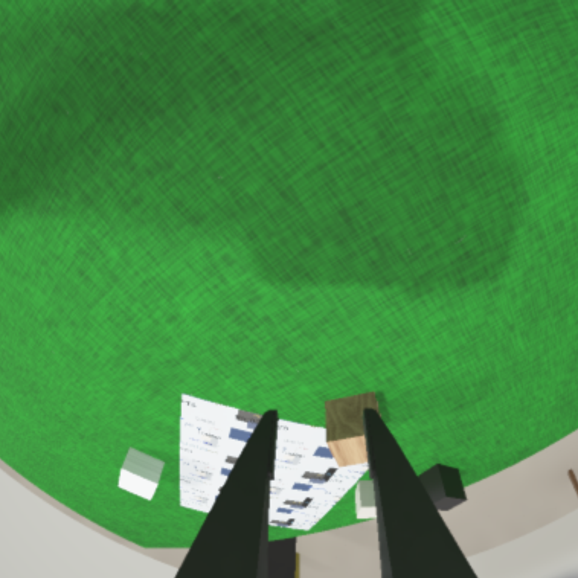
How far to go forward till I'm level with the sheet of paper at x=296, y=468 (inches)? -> Estimated 3.8 in.
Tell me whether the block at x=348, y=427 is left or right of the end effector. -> Should be right.
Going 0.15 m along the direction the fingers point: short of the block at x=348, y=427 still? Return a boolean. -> False
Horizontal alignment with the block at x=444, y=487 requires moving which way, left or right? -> Hmm, right.
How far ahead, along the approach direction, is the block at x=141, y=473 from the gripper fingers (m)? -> It's 0.069 m.
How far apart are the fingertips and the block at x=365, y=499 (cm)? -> Distance is 28.6 cm.
